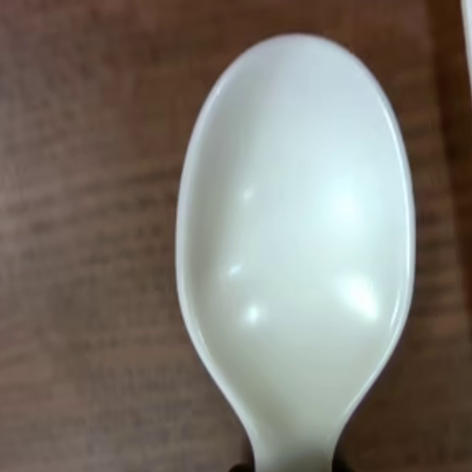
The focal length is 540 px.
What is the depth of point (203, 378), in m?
0.09
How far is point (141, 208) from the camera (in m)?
0.08
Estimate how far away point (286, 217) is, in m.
0.07
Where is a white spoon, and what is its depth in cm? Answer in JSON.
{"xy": [294, 217], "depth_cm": 7.5}
